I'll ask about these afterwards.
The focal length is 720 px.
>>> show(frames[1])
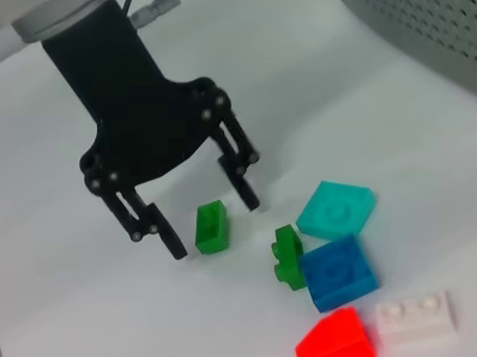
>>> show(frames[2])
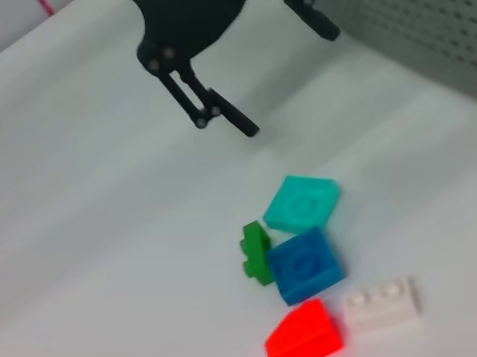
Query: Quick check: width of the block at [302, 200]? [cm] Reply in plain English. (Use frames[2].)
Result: Close to 3.5cm.
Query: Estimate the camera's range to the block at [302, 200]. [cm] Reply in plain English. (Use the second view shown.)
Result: Approximately 39.6cm.
